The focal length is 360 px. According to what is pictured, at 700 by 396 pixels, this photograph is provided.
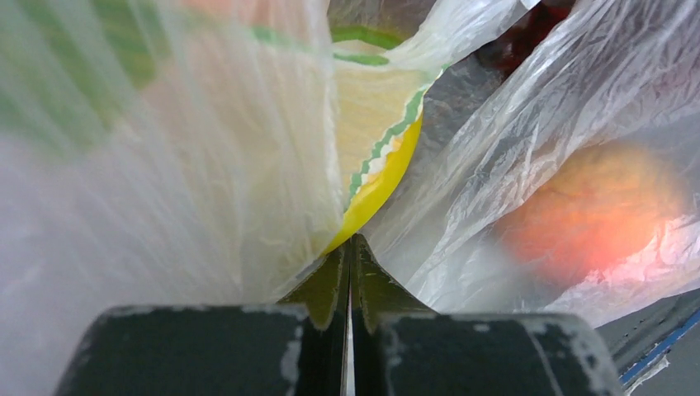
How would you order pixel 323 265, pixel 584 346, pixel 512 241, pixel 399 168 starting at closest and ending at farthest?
pixel 584 346 < pixel 323 265 < pixel 399 168 < pixel 512 241

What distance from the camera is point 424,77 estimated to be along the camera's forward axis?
14.5 centimetres

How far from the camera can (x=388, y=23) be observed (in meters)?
0.148

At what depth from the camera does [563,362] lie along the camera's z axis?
0.100ft

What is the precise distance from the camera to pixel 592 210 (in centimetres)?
18.1

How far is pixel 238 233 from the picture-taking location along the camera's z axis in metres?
0.152

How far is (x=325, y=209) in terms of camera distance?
5.45 inches

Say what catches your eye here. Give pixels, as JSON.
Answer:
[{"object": "plastic bag", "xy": [528, 107]}]

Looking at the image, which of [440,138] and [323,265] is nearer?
[323,265]

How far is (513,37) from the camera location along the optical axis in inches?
6.34

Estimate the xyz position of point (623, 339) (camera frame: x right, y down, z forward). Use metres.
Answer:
(0.154, 0.080, 0.203)

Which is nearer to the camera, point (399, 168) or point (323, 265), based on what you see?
point (323, 265)

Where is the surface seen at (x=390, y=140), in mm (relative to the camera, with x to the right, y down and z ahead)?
(13, -23, 137)

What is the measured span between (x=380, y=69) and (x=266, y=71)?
47mm

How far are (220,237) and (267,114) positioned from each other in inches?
2.21

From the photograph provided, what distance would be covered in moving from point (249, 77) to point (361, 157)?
0.194ft

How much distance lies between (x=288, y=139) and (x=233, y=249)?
0.052 meters

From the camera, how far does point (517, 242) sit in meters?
0.183
